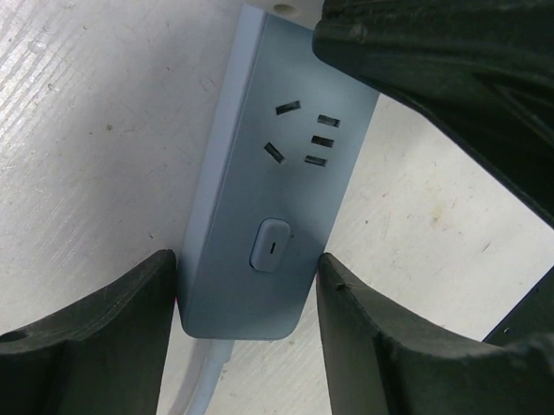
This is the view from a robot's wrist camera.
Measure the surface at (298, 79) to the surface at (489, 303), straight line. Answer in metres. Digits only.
0.184
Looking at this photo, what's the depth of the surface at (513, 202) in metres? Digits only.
0.207
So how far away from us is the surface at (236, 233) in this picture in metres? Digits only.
0.125
